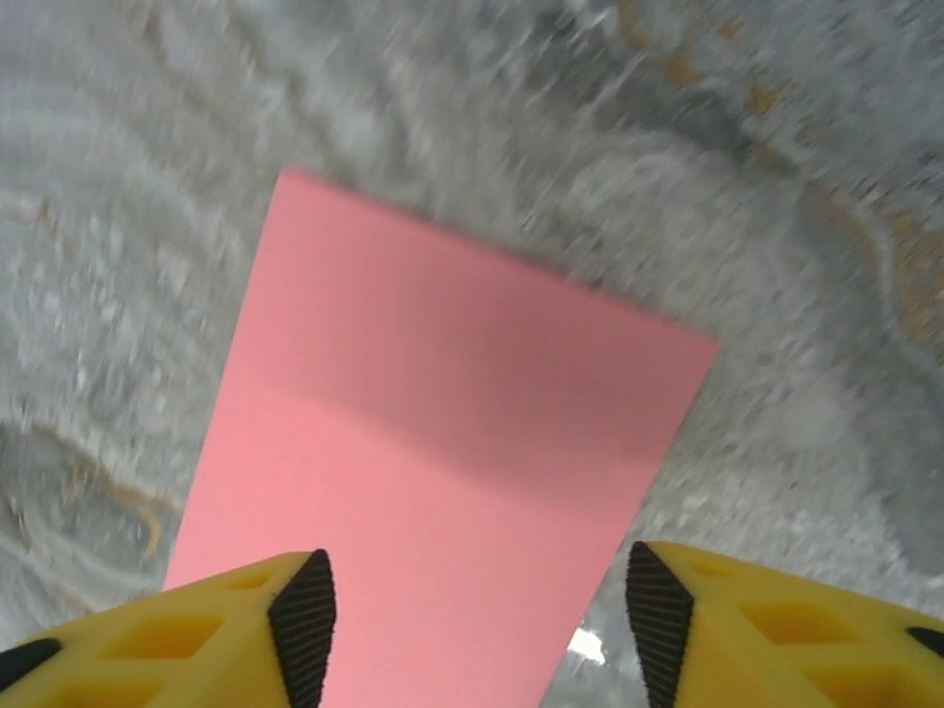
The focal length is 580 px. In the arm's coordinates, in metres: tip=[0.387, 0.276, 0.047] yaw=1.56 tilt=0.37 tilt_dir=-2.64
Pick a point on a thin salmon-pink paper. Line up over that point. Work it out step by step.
Thin salmon-pink paper: pixel (453, 419)
Where the gripper would land: (506, 502)
Gap right in the image: about -0.011 m
Gap up in the image: about 0.018 m
Image right, in the arm's axes = (cos(yaw), sin(yaw)) = (cos(1.56), sin(1.56)) = (0.011, 1.000)
Image up, in the arm's axes = (-sin(yaw), cos(yaw)) = (-1.000, 0.011)
Move = gap right * image right + gap up * image up = -0.011 * (0.011, 1.000) + 0.018 * (-1.000, 0.011) = (-0.018, -0.011) m
New position = tip + move = (0.387, 0.276) + (-0.018, -0.011) = (0.369, 0.265) m
Length of the move = sqrt((-0.018)^2 + (-0.011)^2) = 0.021 m
Lined up before the move (within 0.02 m)? 0.021 >= 0.02, so no
